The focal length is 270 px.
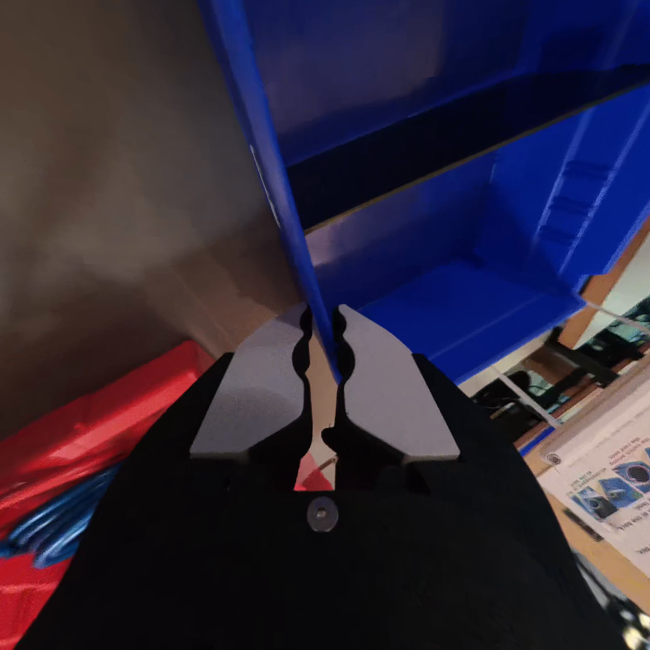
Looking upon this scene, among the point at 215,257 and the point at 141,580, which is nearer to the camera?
the point at 141,580

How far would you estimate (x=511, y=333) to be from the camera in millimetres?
208

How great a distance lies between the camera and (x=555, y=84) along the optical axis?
147 mm

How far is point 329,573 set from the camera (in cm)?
4.3

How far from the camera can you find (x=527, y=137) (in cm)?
19.4

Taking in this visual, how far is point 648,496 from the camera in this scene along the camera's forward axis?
28.6 cm

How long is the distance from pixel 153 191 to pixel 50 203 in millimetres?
42

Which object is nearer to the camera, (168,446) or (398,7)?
(168,446)

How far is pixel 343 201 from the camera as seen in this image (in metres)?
0.105

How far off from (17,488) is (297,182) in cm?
20.4

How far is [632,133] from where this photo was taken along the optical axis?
0.501 feet

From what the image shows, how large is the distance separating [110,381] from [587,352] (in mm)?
2413

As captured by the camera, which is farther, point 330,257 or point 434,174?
point 330,257

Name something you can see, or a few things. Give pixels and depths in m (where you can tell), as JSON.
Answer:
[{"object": "red bin", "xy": [88, 422], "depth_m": 0.142}, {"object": "blue cable", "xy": [52, 538]}]

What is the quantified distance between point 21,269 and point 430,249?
0.885 feet

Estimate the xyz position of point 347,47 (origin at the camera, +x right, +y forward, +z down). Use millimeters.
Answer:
(11, 133, -136)

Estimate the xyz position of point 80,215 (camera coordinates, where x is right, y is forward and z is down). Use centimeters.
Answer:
(-11.5, 12.8, -5.2)

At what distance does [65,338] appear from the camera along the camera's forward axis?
0.514 ft
